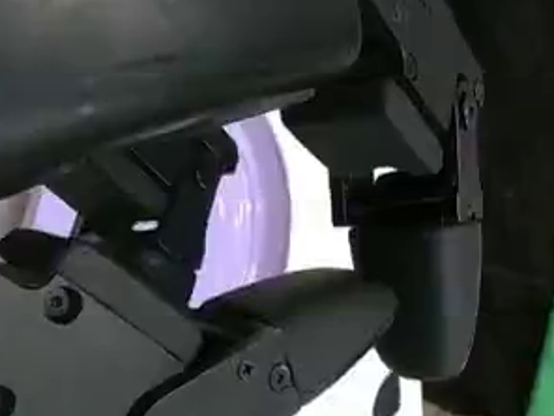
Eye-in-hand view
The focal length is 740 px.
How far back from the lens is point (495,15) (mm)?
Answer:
Its depth is about 944 mm.
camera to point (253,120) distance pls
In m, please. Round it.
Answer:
I'd estimate 0.43 m.
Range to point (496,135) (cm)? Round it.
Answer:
98 cm from the camera.
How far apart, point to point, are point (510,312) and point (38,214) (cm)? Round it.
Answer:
roughly 82 cm
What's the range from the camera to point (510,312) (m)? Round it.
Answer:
Around 1.02 m.
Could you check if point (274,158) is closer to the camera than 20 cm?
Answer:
Nope.
